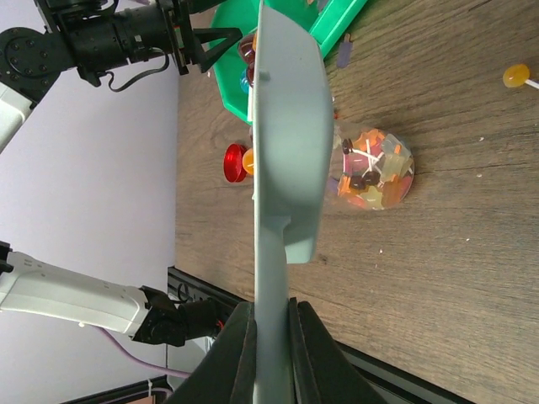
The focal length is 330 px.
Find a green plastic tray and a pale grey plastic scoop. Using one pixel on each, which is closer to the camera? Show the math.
Green plastic tray: pixel (326, 25), depth ≈ 32.7 cm
Pale grey plastic scoop: pixel (292, 105), depth ≈ 9.3 cm
Depths: 9.3 < 32.7
Answer: pale grey plastic scoop
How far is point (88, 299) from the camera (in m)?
0.451
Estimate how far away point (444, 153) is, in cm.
26.7
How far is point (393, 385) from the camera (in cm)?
29.9
